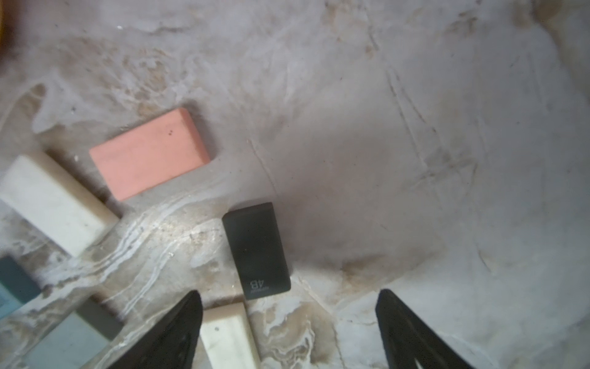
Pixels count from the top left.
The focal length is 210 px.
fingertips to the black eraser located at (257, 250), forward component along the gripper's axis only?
15 mm

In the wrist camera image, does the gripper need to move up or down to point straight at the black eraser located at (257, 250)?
up

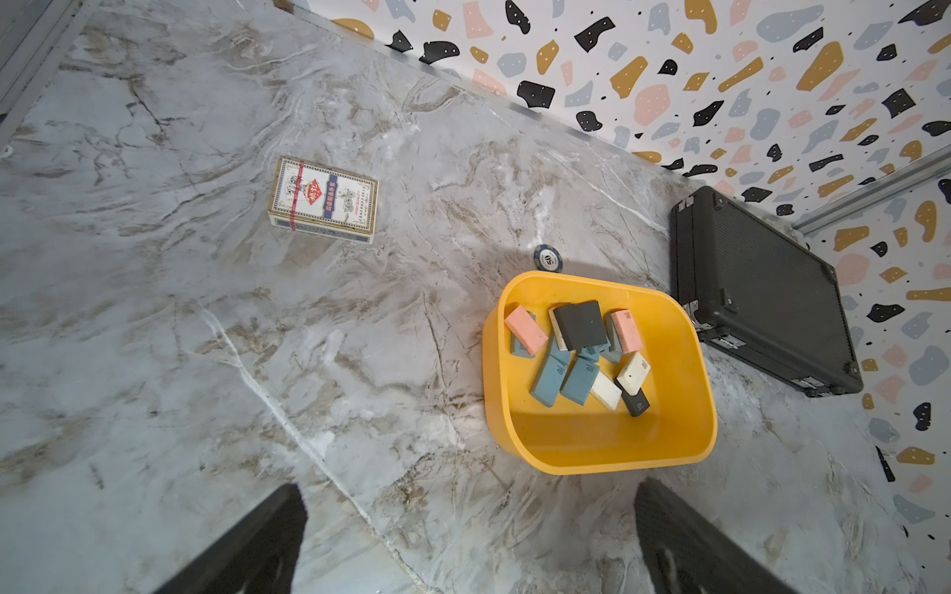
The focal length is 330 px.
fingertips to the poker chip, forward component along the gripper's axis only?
326 mm

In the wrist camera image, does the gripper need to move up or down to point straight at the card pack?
up

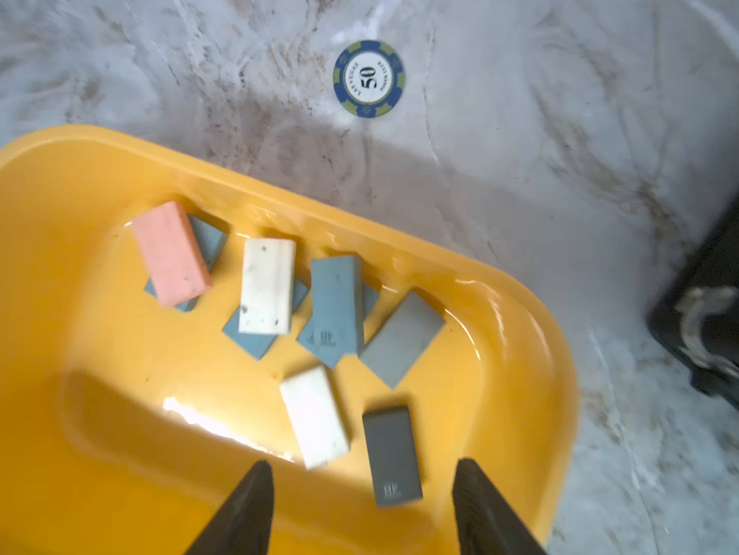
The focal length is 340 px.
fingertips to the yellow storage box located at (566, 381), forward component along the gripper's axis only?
36 mm

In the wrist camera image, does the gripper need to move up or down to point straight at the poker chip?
up

